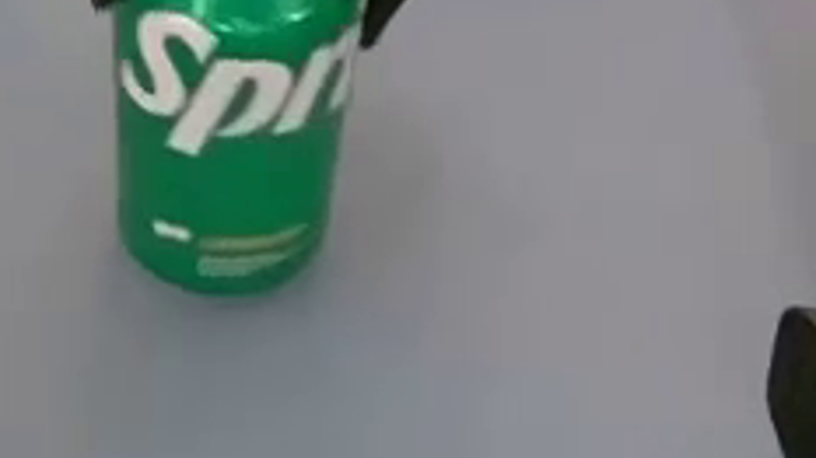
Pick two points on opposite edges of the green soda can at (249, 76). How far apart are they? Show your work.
Real span ~ 6.2 cm
Opposite edges: (117, 76), (351, 76)
Apparent span = 351 - 117 = 234 px
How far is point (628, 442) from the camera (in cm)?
32.0
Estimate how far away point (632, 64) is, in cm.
43.8
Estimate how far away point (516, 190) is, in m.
0.387
